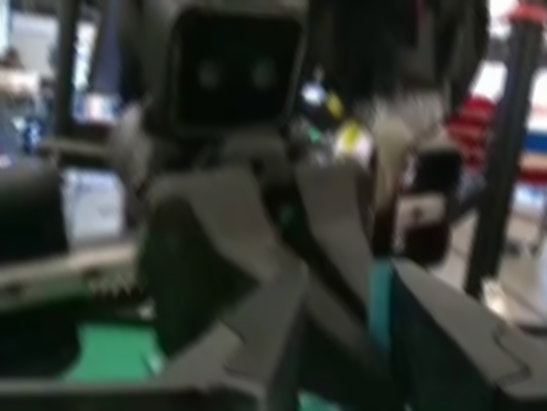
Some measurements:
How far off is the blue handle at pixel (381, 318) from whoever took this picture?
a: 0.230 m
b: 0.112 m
b

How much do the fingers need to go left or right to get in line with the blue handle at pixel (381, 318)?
0.006 m right

